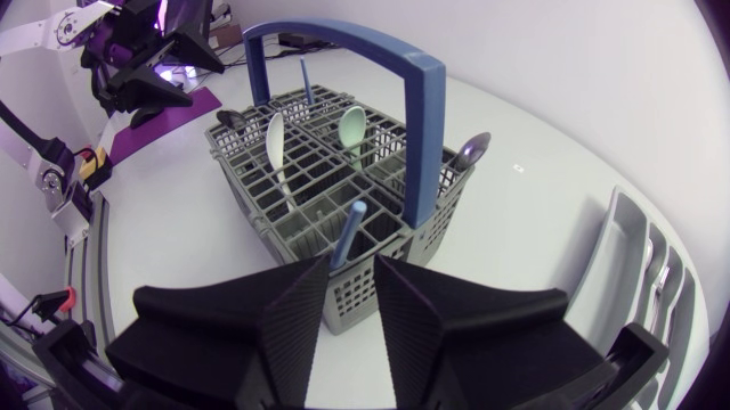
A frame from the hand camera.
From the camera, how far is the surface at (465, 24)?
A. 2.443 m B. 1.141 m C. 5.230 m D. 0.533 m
D
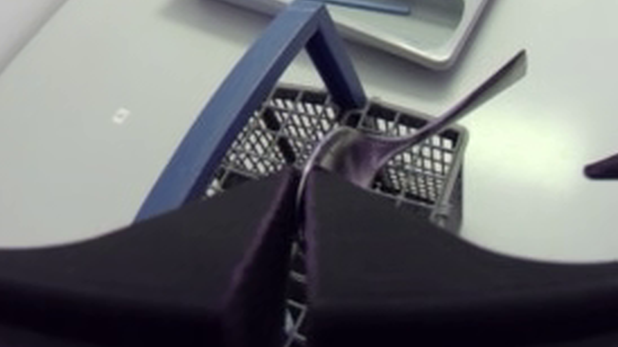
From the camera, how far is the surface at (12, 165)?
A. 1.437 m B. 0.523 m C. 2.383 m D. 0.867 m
B
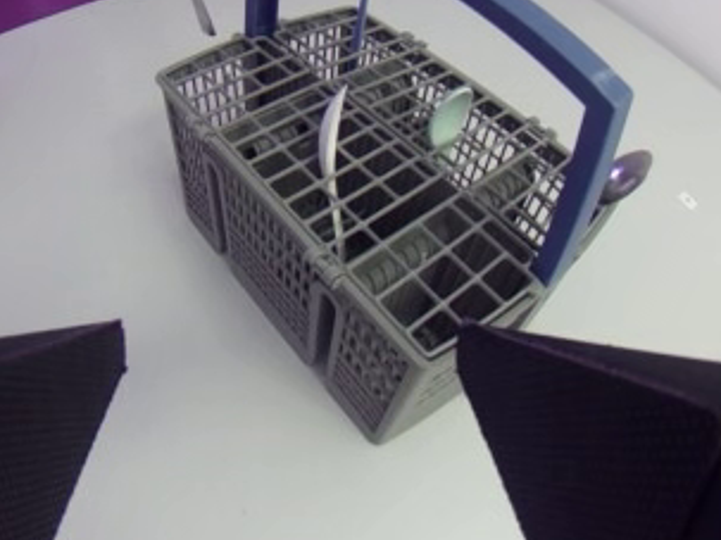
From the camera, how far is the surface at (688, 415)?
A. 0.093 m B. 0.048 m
B
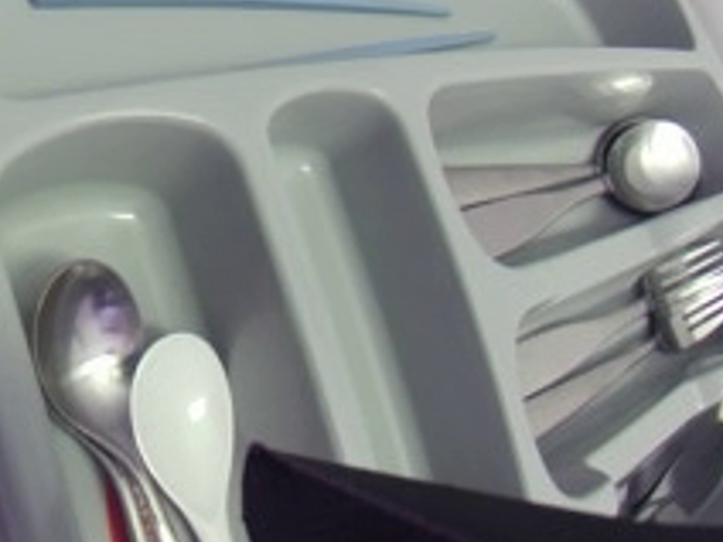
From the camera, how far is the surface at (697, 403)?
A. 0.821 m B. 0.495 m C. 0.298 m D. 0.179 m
C
